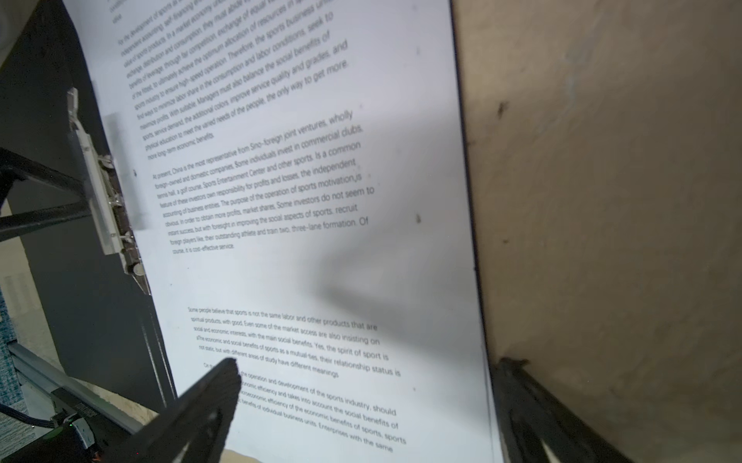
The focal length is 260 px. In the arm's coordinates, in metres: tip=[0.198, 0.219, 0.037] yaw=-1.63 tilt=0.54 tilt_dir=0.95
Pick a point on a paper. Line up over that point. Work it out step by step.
Paper: at (279, 111)
Spot straight below the gripper: (389, 341)
Error right in the picture ≈ -0.051 m
Error up in the picture ≈ 0.093 m
Picture right, in the arm's axes = (cos(yaw), sin(yaw)) = (cos(-1.63), sin(-1.63)) = (-0.059, -0.998)
Picture up, in the arm's axes = (-sin(yaw), cos(yaw)) = (0.998, -0.059)
Move = error right * picture right + error up * picture up = -0.051 * (-0.059, -0.998) + 0.093 * (0.998, -0.059) = (0.096, 0.045) m
Goal = tip + move = (0.198, 0.219) + (0.096, 0.045) = (0.294, 0.264) m
Distance to move = sqrt(0.096^2 + 0.045^2) = 0.106 m
Lined up before the move (within 0.02 m)? 0.106 >= 0.02, so no
